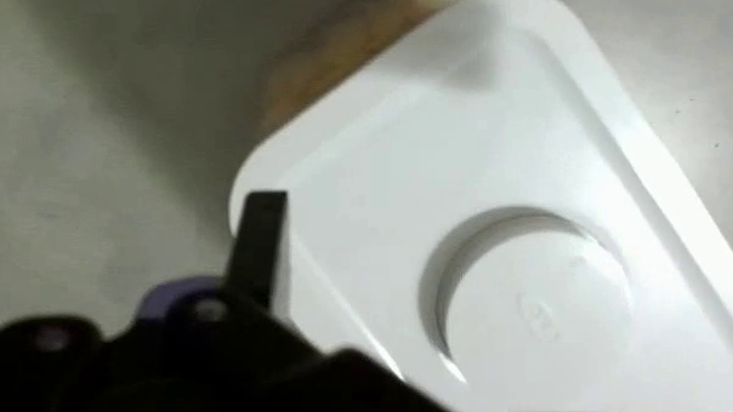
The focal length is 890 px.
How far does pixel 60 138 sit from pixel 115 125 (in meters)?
0.024

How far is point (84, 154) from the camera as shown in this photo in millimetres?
382

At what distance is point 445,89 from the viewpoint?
8.67 inches

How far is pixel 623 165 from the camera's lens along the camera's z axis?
0.758ft

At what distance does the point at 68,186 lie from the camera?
386mm

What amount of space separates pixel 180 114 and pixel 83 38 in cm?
5.1

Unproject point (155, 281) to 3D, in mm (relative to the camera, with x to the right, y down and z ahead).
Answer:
(-95, 34, 405)

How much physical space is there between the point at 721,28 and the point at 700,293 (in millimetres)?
190

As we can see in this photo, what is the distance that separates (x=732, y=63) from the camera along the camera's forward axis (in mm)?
397

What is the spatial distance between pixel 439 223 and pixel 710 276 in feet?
0.252

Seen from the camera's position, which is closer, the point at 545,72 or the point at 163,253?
the point at 545,72

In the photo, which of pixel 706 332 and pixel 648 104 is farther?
pixel 648 104

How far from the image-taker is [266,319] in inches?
4.57

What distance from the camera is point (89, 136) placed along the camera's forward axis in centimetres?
38.0

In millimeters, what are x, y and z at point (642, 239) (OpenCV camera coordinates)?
(74, 9, 239)

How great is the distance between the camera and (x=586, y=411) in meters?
0.256

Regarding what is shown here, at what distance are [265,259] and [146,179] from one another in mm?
271

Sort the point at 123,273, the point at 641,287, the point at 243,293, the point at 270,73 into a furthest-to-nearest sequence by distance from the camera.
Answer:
the point at 123,273, the point at 270,73, the point at 641,287, the point at 243,293

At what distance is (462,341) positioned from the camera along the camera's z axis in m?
0.237

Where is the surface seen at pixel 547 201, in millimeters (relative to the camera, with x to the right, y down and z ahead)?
(47, -1, 233)

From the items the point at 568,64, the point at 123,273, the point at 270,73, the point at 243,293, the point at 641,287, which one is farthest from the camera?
the point at 123,273

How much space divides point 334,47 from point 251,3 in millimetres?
40
